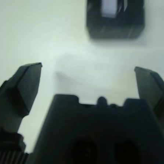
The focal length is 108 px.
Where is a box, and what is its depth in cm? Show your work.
Location: (114, 25)
Edge pixels: (86, 14), (144, 14)
Span in the image = 144 − 86 = 58 px
Actual span ≈ 6.1 cm
Distance = focal length × actual span / span in the image = 108 × 6.1 / 58 = 11.4 cm
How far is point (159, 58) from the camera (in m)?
0.128
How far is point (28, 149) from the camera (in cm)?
13.8
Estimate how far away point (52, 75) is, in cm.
14.3
